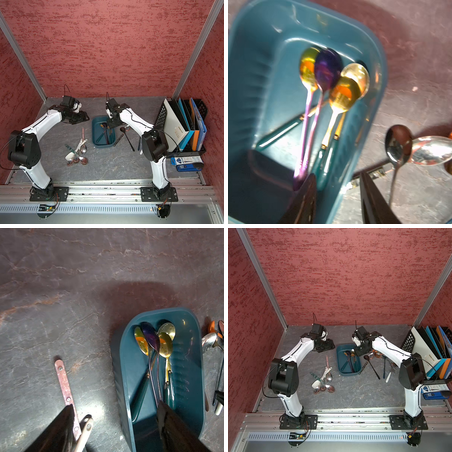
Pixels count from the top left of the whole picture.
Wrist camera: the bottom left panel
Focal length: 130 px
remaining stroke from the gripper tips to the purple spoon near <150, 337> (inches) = 6
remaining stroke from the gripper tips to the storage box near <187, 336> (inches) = 6
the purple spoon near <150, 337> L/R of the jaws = right
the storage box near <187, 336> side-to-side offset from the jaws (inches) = right by 6
